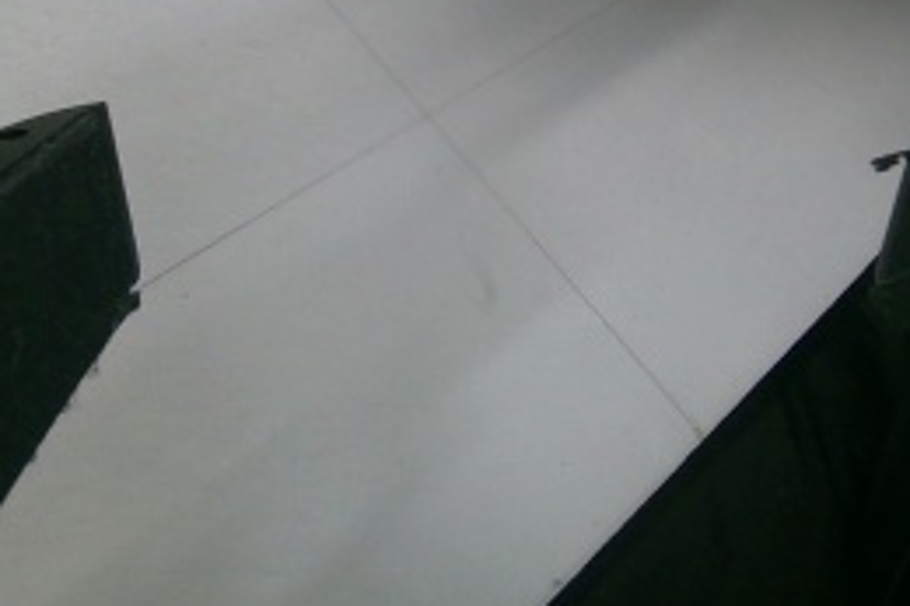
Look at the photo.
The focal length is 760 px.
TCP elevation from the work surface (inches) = 3.2
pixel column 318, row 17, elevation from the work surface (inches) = 0.0
